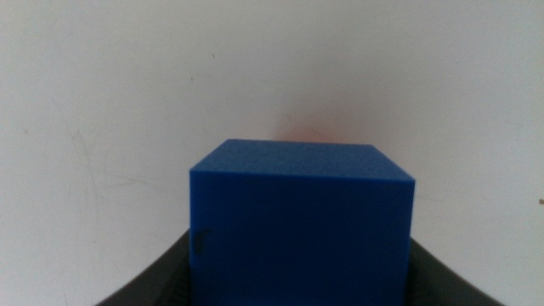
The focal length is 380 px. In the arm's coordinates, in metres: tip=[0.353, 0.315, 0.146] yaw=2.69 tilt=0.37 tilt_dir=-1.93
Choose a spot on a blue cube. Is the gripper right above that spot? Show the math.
Blue cube: at (299, 223)
Where the gripper would land: (290, 258)
Offset right in the image ≈ 0.003 m
Offset up in the image ≈ 0.015 m
Image right, in the arm's axes = (cos(yaw), sin(yaw)) = (cos(2.69), sin(2.69)) = (-0.900, 0.436)
Image up, in the arm's axes = (-sin(yaw), cos(yaw)) = (-0.436, -0.900)
Move = offset right × image right + offset up × image up = 0.003 × (-0.900, 0.436) + 0.015 × (-0.436, -0.900) = (-0.009, -0.012) m
Target = tip + move = (0.353, 0.315) + (-0.009, -0.012) = (0.344, 0.303) m
Distance to move = √((-0.009)² + (-0.012)²) = 0.015 m
Lined up (within 0.02 m)? 0.015 < 0.02, so yes
